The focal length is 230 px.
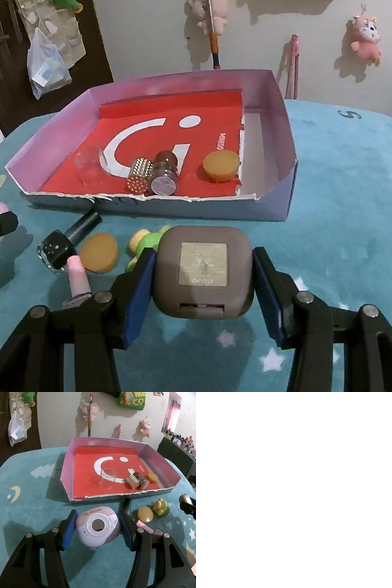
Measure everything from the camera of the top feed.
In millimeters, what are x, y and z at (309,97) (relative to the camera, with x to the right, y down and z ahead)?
(597, -522, 1048)

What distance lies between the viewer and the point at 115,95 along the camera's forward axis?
0.358m

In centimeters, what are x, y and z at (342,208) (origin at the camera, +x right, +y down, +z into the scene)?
(14.0, 1.2, 19.1)

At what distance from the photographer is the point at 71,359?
129 mm

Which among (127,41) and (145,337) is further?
(127,41)

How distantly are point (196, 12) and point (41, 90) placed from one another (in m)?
0.757

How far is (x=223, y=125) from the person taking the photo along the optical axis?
30.8 cm

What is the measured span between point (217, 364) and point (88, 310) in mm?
103

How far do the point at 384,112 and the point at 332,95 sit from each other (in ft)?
1.139

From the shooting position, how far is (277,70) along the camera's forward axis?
100.1 centimetres

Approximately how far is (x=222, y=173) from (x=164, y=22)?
45.17 inches

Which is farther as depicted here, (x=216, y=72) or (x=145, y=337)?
(x=216, y=72)

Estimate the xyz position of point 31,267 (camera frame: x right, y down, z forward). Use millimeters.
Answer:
(-176, 77, 193)

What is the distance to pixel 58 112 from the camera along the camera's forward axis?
0.974 feet

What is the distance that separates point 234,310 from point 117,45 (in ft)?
4.709

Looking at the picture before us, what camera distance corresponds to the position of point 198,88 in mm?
330

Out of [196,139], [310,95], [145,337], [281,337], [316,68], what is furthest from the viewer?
[310,95]

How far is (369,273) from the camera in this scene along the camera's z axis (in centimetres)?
14.2

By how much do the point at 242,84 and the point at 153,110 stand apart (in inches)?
5.86

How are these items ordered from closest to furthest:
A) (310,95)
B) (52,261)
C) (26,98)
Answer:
(52,261)
(26,98)
(310,95)

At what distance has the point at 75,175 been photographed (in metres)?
0.285

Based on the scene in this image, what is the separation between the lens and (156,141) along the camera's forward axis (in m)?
0.311

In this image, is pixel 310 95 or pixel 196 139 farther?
pixel 310 95
